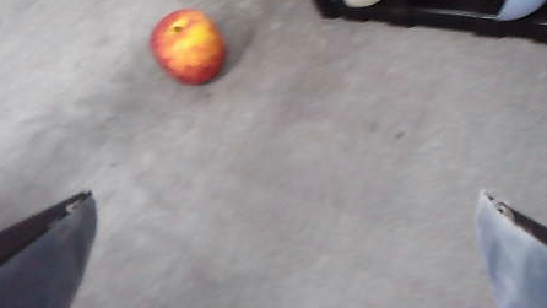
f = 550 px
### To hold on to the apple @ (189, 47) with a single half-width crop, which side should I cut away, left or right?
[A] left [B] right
[B] right

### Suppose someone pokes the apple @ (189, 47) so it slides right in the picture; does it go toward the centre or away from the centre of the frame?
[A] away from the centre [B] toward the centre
[B] toward the centre

